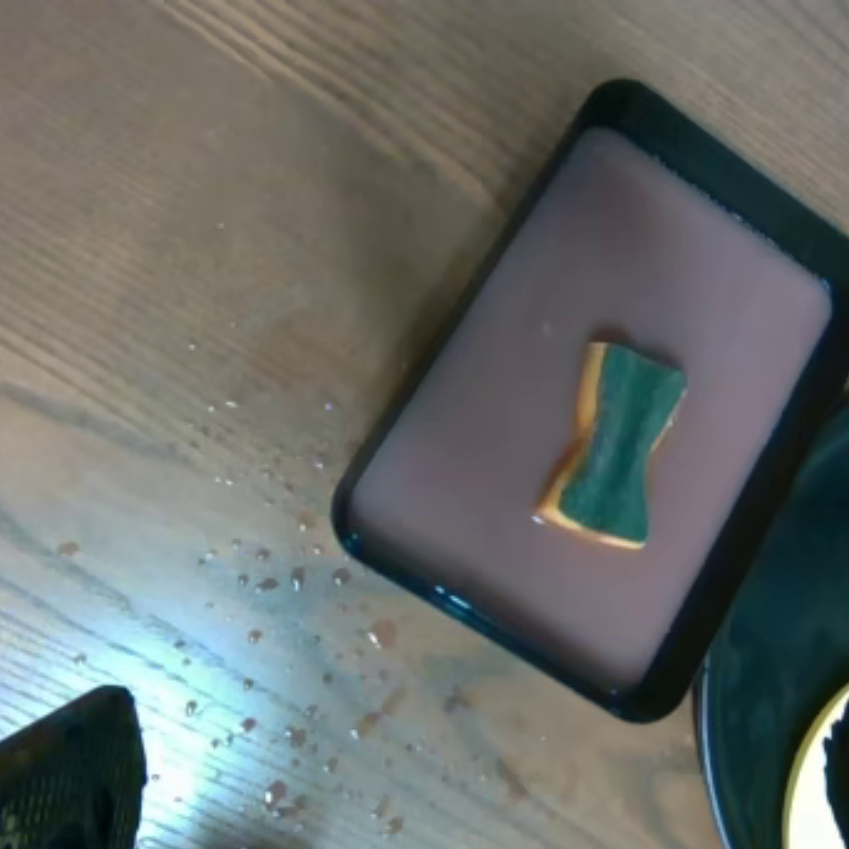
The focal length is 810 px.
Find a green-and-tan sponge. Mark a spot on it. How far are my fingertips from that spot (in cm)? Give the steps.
Where the fingertips would meet: at (478, 733), depth ≈ 9.5 cm
Green-and-tan sponge: at (634, 388), depth ≈ 39.8 cm
Forward = object depth − fingertip depth = 39.8 − 9.5 = 30.3 cm
Right of the fingertips ≈ 7.4 cm
Down from the fingertips ≈ -6.3 cm
Distance = √(forward² + right² + down²) = √(30.3² + 7.4² + (-6.3)²) = 31.8 cm
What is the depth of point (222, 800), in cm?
36.1
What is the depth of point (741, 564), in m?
0.413
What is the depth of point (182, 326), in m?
0.376
